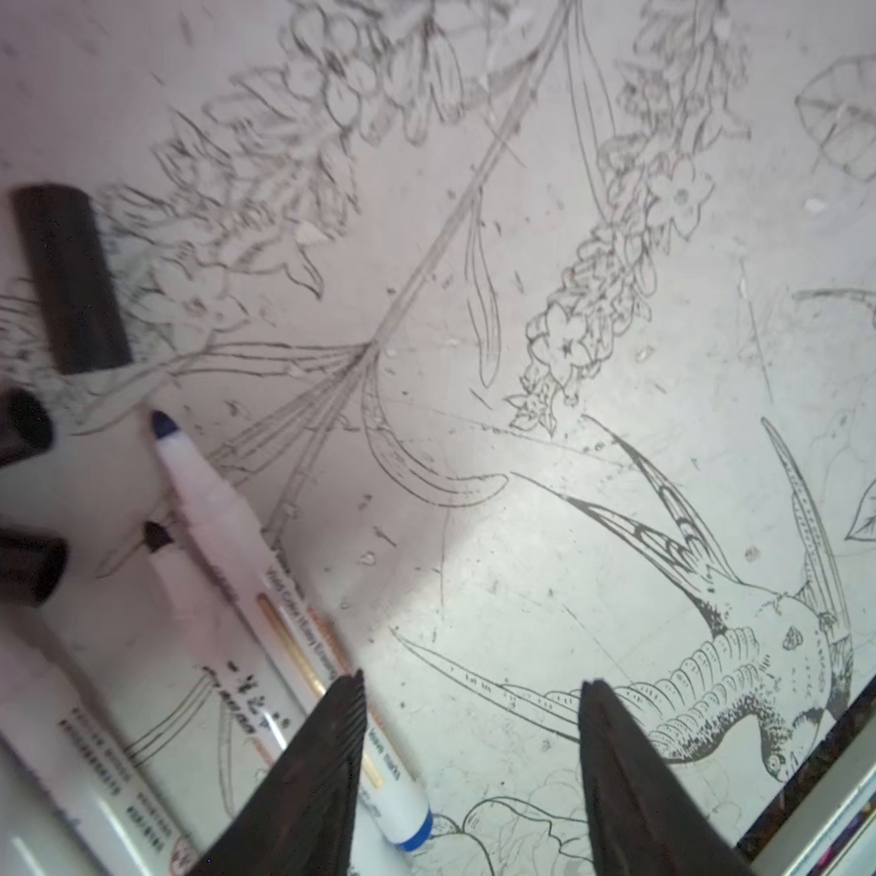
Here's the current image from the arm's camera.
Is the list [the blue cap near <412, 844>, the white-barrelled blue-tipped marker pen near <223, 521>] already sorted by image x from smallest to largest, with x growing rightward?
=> no
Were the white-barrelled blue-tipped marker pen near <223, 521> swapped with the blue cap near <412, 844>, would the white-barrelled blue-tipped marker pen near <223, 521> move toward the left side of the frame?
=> no
